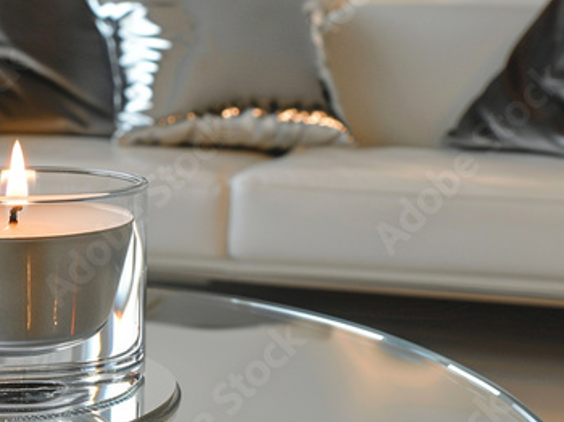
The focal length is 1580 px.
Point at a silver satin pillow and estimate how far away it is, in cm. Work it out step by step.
Pixel: (216, 63)
Edge pixels: (100, 28), (335, 102)
Span in the image = √((335 − 100)² + (102 − 28)²) = 246 px
Actual span ≈ 43.8 cm
Distance = focal length × actual span ÷ span in the image = 1580 × 43.8 ÷ 246 = 281.3 cm
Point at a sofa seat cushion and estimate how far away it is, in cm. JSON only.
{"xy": [165, 171], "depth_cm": 254.5}
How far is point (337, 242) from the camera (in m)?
2.518
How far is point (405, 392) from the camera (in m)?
1.612
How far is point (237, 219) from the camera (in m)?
2.550
